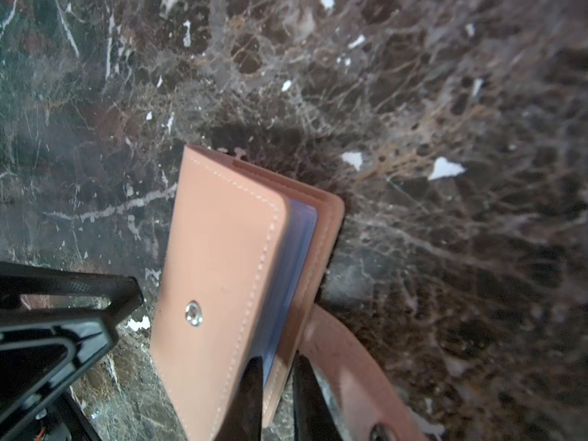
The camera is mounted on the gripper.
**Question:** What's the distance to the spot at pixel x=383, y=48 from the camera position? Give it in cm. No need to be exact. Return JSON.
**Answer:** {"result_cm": 9}

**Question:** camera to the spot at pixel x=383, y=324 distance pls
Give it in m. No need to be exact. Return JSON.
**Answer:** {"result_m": 0.09}

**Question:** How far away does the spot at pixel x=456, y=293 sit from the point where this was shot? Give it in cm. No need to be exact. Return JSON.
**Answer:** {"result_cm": 8}

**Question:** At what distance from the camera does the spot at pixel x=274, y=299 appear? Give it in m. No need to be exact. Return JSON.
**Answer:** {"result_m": 0.08}

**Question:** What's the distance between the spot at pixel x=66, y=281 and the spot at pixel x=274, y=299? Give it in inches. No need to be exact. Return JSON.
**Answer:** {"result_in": 4}

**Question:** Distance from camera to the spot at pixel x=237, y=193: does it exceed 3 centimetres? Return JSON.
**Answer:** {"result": true}

